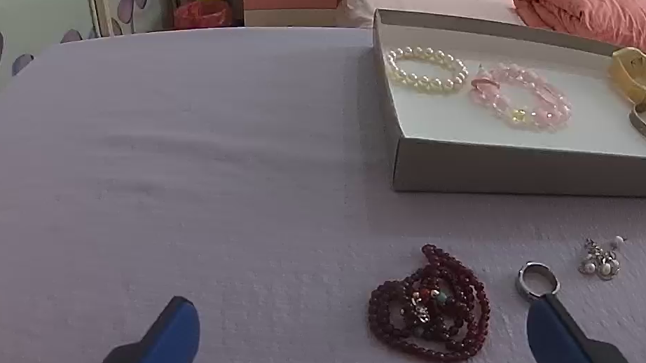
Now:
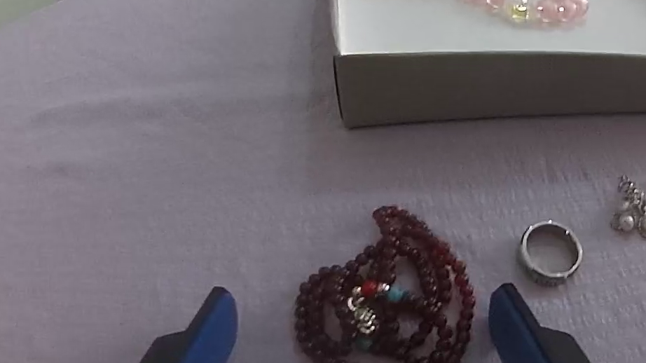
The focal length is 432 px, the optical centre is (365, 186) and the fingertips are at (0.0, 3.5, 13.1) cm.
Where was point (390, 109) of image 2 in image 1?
[429, 180]
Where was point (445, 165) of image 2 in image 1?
[466, 222]
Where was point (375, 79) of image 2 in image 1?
[424, 158]
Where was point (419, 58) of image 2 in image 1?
[455, 146]
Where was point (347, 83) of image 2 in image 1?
[404, 159]
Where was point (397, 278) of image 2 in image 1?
[439, 291]
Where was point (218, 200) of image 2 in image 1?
[300, 231]
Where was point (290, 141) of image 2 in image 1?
[352, 196]
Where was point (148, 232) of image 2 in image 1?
[241, 248]
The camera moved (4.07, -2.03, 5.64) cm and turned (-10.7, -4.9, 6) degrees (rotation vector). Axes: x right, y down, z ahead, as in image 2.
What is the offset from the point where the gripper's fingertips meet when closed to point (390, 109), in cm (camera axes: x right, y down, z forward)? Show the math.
Same point in image 1: (429, 180)
Lens distortion: small
Without the rotation = (429, 180) rotated by (10.7, 4.9, -6) degrees = (464, 88)
Disparity in x = 464 - 390 = 74 px
Pixels from centre = 464 - 365 = 99 px
Depth = (focal length * move right - pixels from centre * move ahead) / disparity = (432 * 4.07 - 99 * 5.64) / 74 = (1758.24 - 558.36) / 74 = 1199.88 / 74 = 16.2 cm
Right of the camera = (x - centre x) * depth / focal length = (390 - 365) * 16.2 / 432 = 0.9 cm
Down from the camera = (y - centre y) * depth / focal length = (109 - 186) * 16.2 / 432 = -2.9 cm
From the fingertips = (right, down, depth) - fingertips = (0.9, -2.9, 16.2) - (0.0, 3.5, 13.1) = (0.9, -6.4, 3.1) cm
Would the fingertips close on that exact spot? no
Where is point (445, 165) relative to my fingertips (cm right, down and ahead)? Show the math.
Same point in image 1: (466, 222)
Lens distortion: small
Without the rotation = (466, 222) rotated by (10.7, 4.9, -6) degrees = (505, 128)
Disparity in x = 505 - 445 = 60 px
Pixels from centre = 505 - 365 = 140 px
Depth = (focal length * move right - pixels from centre * move ahead) / disparity = (432 * 4.07 - 140 * 5.64) / 60 = (1758.24 - 789.6) / 60 = 968.64 / 60 = 16.1 cm
Right of the camera = (x - centre x) * depth / focal length = (445 - 365) * 16.1 / 432 = 3.0 cm
Down from the camera = (y - centre y) * depth / focal length = (165 - 186) * 16.1 / 432 = -0.8 cm
From the fingertips = (right, down, depth) - fingertips = (3.0, -0.8, 16.1) - (0.0, 3.5, 13.1) = (3.0, -4.3, 3.0) cm
Would the fingertips close on that exact spot? no
